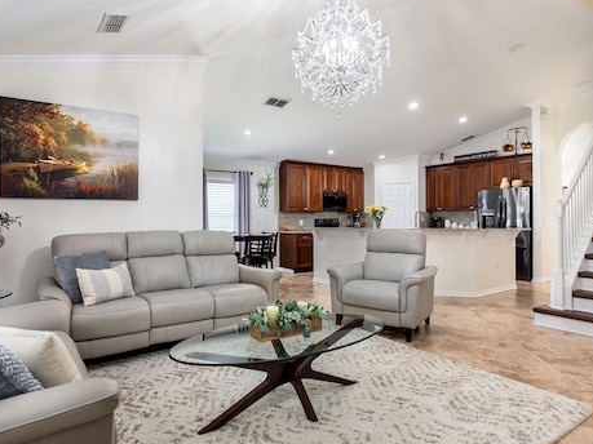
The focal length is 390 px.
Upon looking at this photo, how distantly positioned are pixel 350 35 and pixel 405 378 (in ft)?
8.61

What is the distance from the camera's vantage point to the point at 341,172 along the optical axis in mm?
9256

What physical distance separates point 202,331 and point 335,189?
6.34m

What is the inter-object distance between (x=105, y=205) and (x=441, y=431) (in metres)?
3.40

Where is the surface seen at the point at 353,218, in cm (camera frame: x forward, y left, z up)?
(954, -133, 9)

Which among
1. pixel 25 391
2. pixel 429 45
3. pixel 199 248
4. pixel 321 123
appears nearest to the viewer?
pixel 25 391

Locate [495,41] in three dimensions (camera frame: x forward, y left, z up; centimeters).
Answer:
(492, -239, 219)

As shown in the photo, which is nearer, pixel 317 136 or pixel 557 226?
pixel 557 226

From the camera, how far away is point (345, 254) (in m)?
6.26

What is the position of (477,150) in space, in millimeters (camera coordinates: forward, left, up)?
(8405, -3701, 1495)

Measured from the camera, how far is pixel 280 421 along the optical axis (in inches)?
84.0

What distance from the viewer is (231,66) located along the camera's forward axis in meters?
4.56

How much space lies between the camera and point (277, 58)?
178 inches

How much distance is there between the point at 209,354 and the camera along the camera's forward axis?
6.62ft

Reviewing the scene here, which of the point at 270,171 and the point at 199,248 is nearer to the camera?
the point at 199,248

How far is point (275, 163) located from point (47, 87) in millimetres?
5340

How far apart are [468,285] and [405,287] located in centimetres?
238

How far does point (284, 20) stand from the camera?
12.5 feet

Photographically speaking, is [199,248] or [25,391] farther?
[199,248]

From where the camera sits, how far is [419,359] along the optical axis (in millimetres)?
3149

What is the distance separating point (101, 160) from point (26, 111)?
77cm

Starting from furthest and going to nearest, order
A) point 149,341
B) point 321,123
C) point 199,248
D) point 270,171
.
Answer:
1. point 270,171
2. point 321,123
3. point 199,248
4. point 149,341

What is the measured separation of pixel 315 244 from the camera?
6619 millimetres
